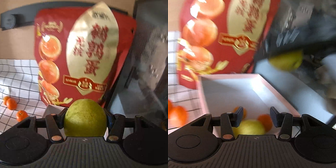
### Compared with the pink box at [278, 96], is the spot at pixel [212, 52] closer to the camera? (yes/no)
yes

### What's the z-distance of the yellow fruit at [248, 127] from the camera (cm)? Leave out the unit.
15.7

### If I'm looking through this camera, how far away is the spot at pixel [291, 31] (cm)? Leave out the unit.
25.6

### Need depth of the spot at pixel [256, 121] from the camera. In cm, please. Leave out the unit.
17.0

### How far is the spot at pixel [177, 78] from where the picture was taken (cm)? Leave out the unit.
24.2

### Depth reading at the spot at pixel [226, 25] (cm)? Leave out the unit.
19.9

### If I'm looking through this camera, how far away is the spot at pixel [265, 96] (cm)? Leave out the unit.
31.2

### What distance separates the spot at pixel [184, 39] from the camera (cm)? Leave out the unit.
18.6

